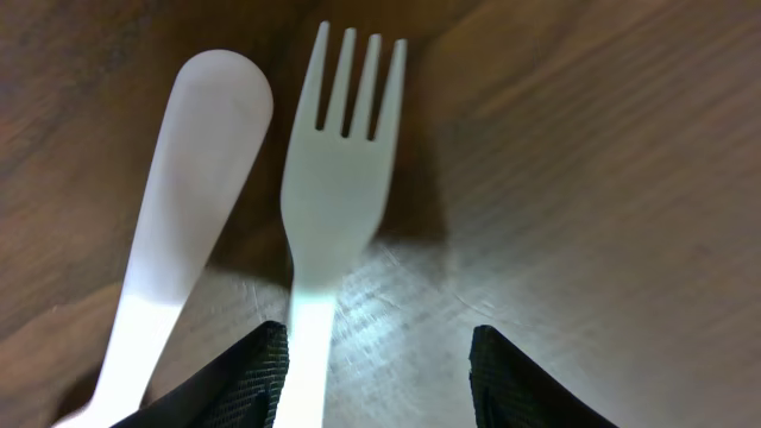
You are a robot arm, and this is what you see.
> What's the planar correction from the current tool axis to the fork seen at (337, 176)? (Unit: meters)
It's 0.010 m left and 0.038 m up in the gripper's frame.
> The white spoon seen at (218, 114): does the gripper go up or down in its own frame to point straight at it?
It's up in the gripper's frame.
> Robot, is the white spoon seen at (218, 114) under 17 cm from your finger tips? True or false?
true
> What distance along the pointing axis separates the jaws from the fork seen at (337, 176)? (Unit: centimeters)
2.1 cm or so.
